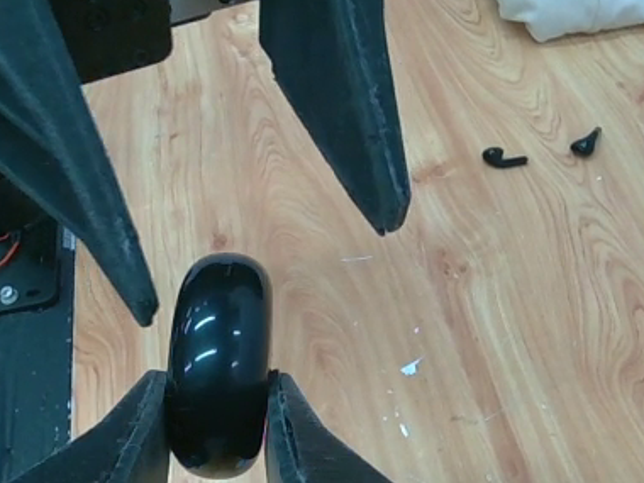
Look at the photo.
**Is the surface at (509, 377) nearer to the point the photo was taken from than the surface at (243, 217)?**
yes

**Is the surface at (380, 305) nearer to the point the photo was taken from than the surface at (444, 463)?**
no

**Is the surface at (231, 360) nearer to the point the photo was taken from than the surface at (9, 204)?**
yes

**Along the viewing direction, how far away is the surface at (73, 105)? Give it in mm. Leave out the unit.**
121

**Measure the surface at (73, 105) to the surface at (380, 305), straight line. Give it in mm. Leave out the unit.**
351

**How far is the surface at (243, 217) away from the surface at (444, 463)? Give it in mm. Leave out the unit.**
237

